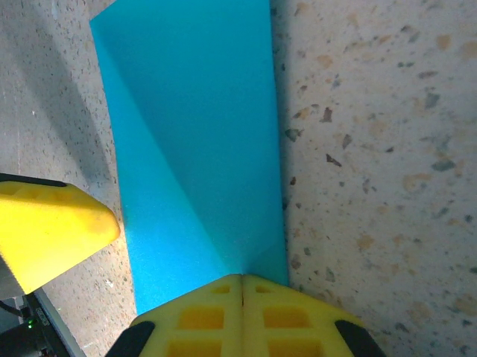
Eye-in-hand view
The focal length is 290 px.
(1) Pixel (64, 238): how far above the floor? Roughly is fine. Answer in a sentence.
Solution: It's 27 mm up.
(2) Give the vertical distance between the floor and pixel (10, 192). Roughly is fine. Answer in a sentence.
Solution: It's 42 mm up.
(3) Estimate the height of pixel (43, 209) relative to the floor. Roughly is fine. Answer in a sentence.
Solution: Its height is 33 mm.
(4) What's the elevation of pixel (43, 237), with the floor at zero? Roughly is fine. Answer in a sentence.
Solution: Its height is 34 mm.
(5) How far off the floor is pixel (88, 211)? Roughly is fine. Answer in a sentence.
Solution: It's 18 mm up.
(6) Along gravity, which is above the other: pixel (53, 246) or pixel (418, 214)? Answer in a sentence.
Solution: Pixel (53, 246) is higher.
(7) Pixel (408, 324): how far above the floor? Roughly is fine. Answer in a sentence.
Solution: Its height is 0 mm.
